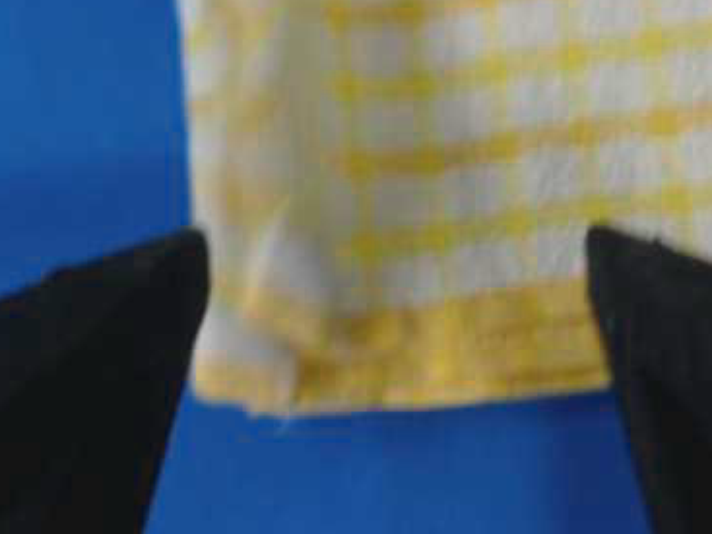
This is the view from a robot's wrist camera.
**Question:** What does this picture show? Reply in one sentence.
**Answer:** It shows a yellow and white checked cloth on a blue surface, seen between two black gripper fingers.

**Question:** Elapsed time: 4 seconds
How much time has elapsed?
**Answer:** 4 seconds have elapsed.

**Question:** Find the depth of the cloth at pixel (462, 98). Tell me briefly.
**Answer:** Close to 21.2 cm.

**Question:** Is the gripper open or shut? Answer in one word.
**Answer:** Open

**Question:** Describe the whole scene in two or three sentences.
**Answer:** A white cloth with a yellow checked pattern and a yellow border lies on a plain blue surface. Two black gripper fingers reach in from the left and right sides of the view. The picture is rather blurry.

